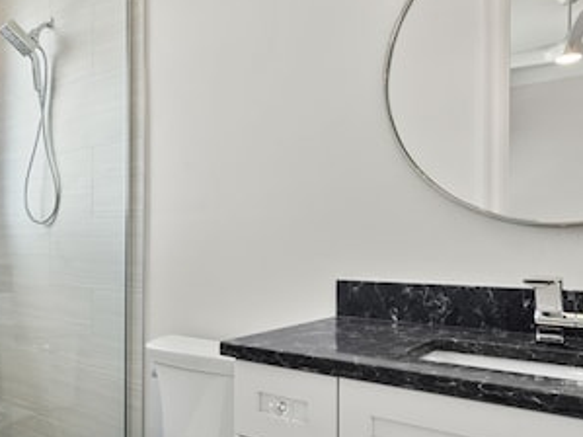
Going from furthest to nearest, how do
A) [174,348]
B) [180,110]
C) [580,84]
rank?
[180,110] > [174,348] > [580,84]

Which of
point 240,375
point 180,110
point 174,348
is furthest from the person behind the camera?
point 180,110

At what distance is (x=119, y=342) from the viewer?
2.02m

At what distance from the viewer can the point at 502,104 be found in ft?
4.72

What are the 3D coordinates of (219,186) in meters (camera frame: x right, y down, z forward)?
(-0.25, -0.11, 1.85)

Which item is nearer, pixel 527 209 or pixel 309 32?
pixel 527 209

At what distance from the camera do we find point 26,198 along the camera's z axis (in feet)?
5.98

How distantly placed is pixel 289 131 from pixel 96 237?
0.83m

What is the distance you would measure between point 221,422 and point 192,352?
220mm

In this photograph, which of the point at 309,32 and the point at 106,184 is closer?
the point at 309,32

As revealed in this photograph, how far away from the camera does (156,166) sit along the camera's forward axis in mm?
2013

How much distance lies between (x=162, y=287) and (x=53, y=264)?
0.41 metres

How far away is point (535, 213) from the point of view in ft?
4.53

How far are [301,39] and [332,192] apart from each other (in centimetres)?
47

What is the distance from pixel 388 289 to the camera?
1.52 metres

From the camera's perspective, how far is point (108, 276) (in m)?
2.01

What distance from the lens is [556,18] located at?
1393 mm

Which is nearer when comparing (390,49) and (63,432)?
(390,49)

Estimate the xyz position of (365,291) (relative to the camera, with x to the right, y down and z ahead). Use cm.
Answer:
(19, 20, 155)

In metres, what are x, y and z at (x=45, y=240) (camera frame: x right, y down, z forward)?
(-0.89, 0.08, 1.87)

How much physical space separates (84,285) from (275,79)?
3.29ft

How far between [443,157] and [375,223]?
0.78ft

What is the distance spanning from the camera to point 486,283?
143cm
